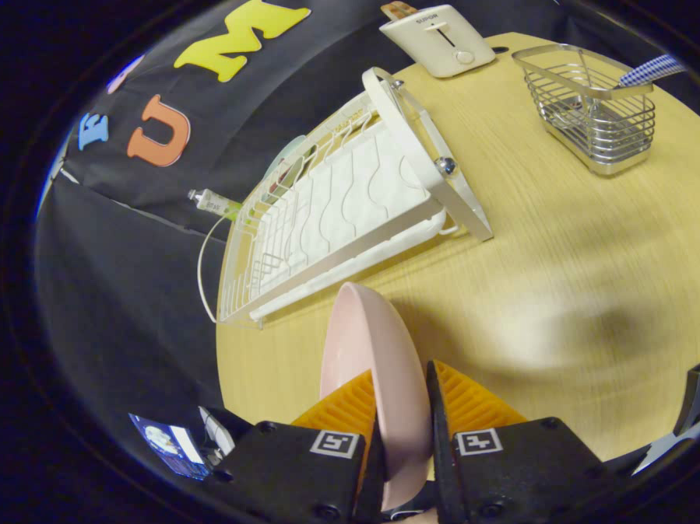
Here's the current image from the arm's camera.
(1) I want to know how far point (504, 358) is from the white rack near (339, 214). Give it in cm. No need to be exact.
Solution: About 28 centimeters.
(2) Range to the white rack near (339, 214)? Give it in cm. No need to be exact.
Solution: About 34 centimeters.
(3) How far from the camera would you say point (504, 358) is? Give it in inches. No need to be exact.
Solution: About 6 inches.
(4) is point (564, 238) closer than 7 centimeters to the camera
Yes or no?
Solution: No.
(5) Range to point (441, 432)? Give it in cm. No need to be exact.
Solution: About 7 centimeters.
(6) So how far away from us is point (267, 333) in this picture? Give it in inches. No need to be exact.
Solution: About 17 inches.
